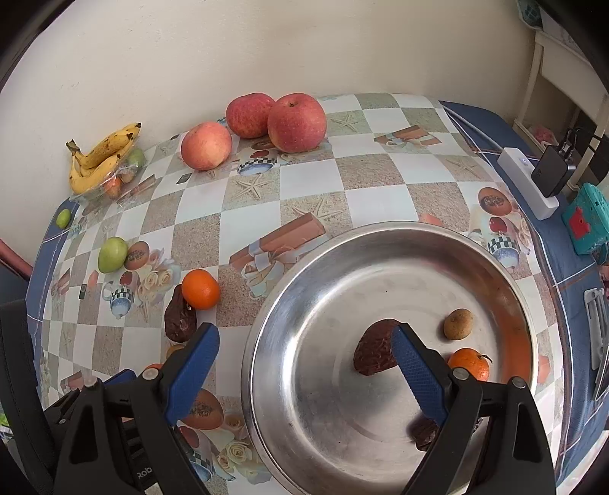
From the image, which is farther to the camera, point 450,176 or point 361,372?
point 450,176

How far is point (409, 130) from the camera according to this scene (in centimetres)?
28.6

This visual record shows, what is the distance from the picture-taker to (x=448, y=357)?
0.15 metres

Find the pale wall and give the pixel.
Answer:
[267, 50]

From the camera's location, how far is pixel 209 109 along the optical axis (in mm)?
352

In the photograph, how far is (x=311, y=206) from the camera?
0.753 ft

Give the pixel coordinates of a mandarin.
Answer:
(468, 364)

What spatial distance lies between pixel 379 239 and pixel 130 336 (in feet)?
0.92

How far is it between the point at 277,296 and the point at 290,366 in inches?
2.25

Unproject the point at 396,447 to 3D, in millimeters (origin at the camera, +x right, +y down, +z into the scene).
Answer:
(73, 146, 129)

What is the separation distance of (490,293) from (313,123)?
0.26 meters

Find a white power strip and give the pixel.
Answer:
(527, 183)

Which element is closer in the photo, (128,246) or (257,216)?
(257,216)

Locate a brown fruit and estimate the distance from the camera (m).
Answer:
(459,324), 0.149 m

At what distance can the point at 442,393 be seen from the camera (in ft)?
0.20

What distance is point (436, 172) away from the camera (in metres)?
0.23

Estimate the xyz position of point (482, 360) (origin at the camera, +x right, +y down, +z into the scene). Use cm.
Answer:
(13.1, 7.2, 12.2)

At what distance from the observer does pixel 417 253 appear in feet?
0.61

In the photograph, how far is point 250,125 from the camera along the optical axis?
29.0 cm

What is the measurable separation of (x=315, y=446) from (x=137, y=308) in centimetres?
23.4

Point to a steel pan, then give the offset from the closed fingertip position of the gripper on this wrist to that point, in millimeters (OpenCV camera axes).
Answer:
[343, 430], offset (30, 94, 15)

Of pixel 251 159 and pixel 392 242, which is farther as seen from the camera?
pixel 251 159

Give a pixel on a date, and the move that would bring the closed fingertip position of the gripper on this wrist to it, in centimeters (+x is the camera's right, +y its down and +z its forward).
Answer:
[375,352], offset (4.7, 2.5, 1.5)
